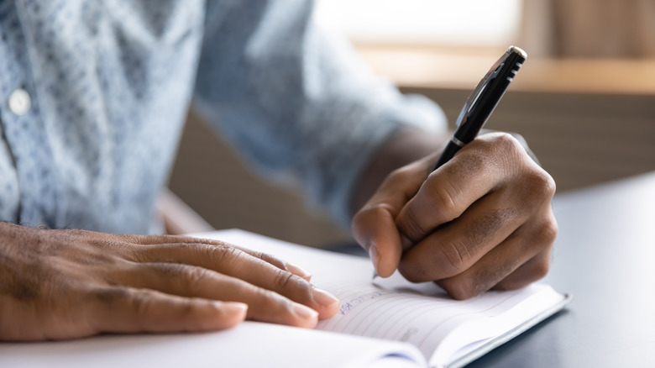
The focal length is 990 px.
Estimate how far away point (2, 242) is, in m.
0.415
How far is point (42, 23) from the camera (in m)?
0.611
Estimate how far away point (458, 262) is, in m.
0.432
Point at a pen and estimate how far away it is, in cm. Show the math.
Position in the image: (482, 103)
Endpoints: (373, 276), (519, 48)
Size in the image = √((519 - 373)² + (276 - 48)²) = 271 px
Physical size ≈ 12.5 cm
Depth = focal length · physical size / size in the image = 990 · 12.5 / 271 = 45.7 cm
